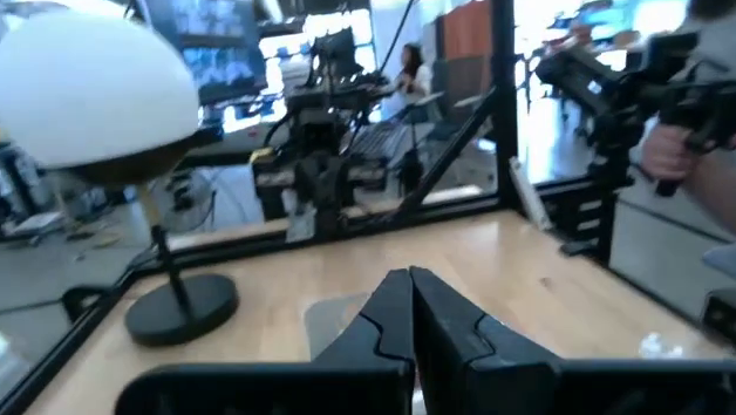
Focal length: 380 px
Query: which one is more distant the spot at [58, 198] or the spot at [224, 84]
Result: The spot at [58, 198]
Query: which one is more distant the spot at [434, 26] or the spot at [468, 326]
Result: The spot at [434, 26]
Query: which one is more distant the spot at [669, 310] or the spot at [469, 61]
Result: The spot at [469, 61]
